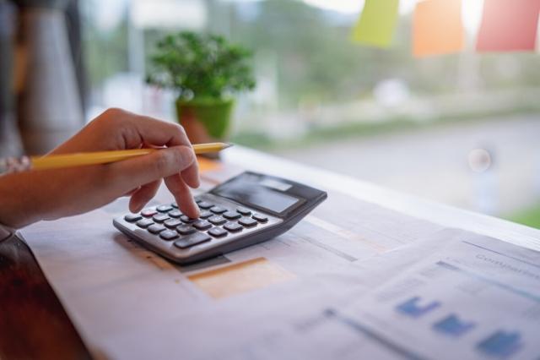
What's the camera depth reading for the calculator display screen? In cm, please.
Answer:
55.6 centimetres.
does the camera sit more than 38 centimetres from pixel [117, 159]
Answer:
Yes.
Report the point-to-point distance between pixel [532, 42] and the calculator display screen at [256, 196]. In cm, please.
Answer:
25.5 centimetres.
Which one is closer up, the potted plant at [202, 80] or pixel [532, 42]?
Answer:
Pixel [532, 42].
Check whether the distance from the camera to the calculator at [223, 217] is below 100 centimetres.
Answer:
Yes.
